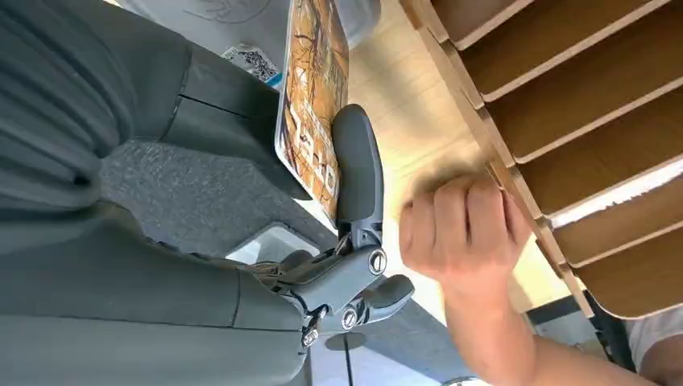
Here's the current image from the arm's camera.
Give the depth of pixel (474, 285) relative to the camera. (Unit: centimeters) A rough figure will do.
27 cm
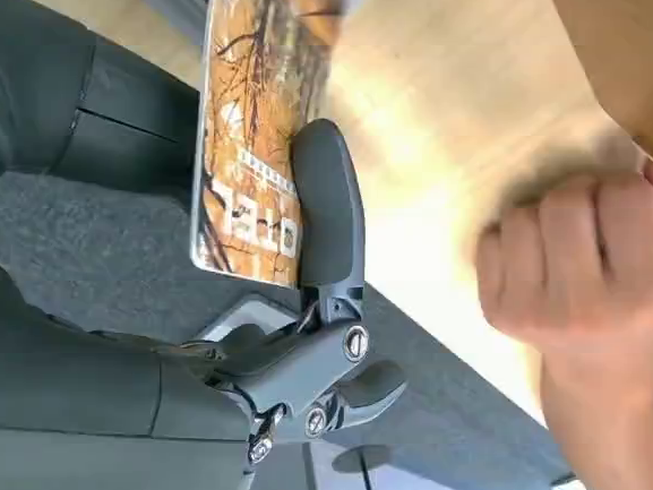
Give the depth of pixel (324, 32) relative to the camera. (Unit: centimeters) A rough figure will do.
17 cm
